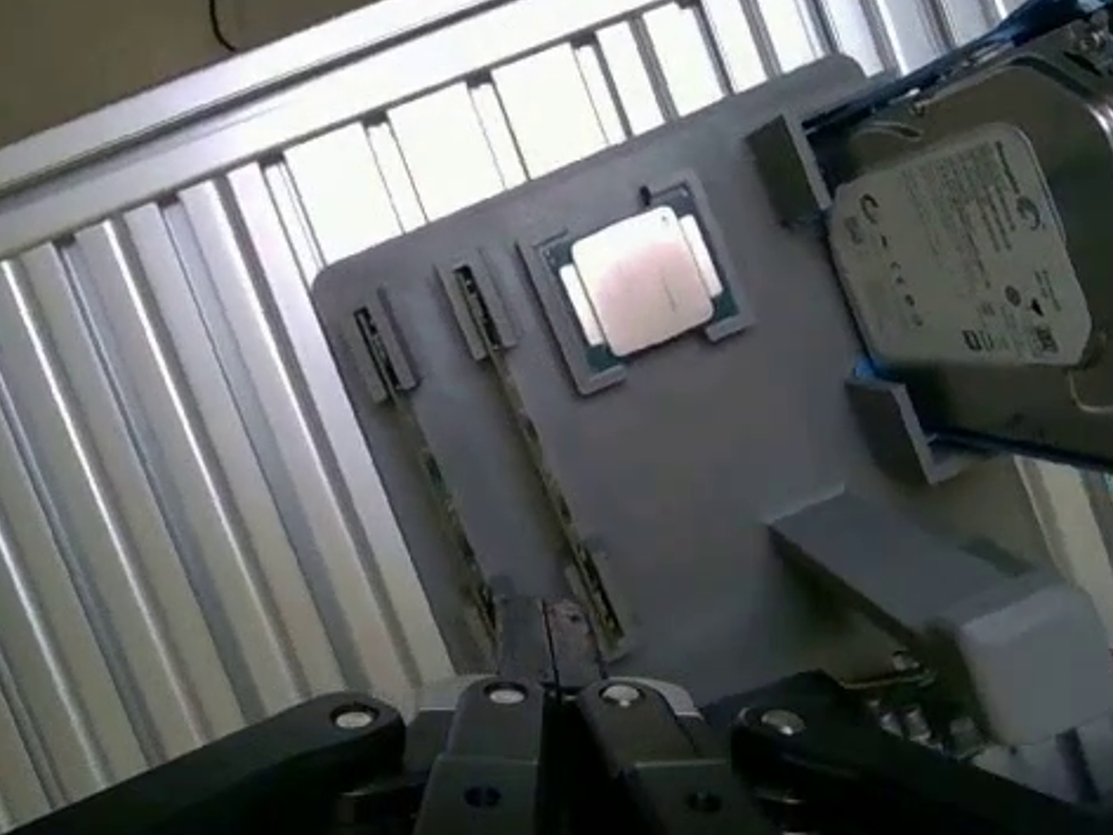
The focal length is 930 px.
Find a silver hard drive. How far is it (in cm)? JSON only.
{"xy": [996, 253], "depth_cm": 22.6}
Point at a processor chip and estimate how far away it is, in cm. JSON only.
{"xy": [637, 284], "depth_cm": 30.9}
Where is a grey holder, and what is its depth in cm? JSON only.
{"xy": [725, 491], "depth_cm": 32.5}
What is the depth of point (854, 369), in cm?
32.3
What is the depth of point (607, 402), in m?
0.324
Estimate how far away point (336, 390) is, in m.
0.334
